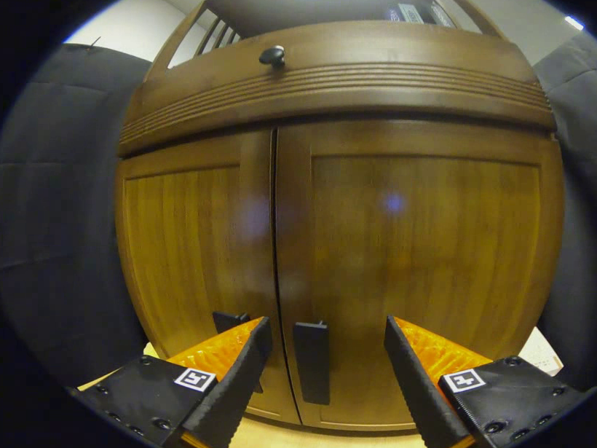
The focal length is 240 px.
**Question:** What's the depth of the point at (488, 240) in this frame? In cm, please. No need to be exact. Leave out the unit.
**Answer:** 14

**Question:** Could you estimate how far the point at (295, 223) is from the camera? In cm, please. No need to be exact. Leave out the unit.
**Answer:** 19

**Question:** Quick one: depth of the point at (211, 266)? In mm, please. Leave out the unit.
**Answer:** 226

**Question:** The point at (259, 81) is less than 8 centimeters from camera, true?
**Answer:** no

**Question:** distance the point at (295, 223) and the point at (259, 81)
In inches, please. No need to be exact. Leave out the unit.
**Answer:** 6

